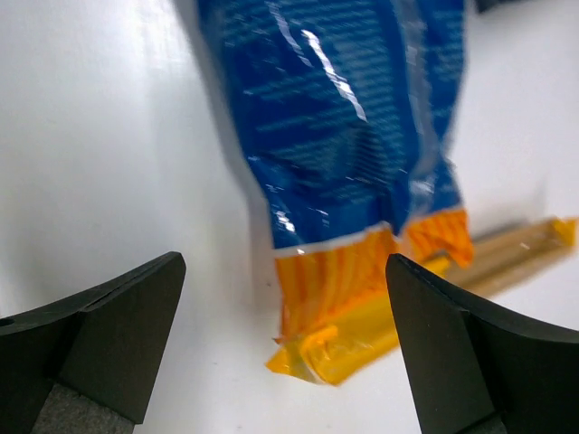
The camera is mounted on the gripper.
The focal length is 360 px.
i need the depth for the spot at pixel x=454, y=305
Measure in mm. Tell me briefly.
Depth: 89 mm.

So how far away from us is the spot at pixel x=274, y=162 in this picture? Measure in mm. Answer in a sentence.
I'd estimate 184 mm.

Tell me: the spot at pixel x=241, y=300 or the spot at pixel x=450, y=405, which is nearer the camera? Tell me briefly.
Looks like the spot at pixel x=450, y=405.

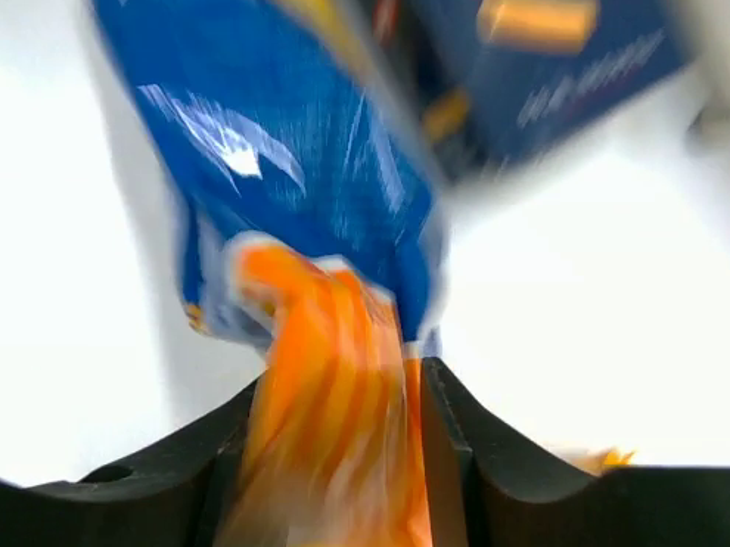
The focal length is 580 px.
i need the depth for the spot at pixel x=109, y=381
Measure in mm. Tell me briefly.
Depth: 300 mm.

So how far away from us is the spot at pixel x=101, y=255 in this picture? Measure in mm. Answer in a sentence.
I'd estimate 301 mm.

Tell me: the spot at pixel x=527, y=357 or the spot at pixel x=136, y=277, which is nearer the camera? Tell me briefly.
Looks like the spot at pixel x=136, y=277.

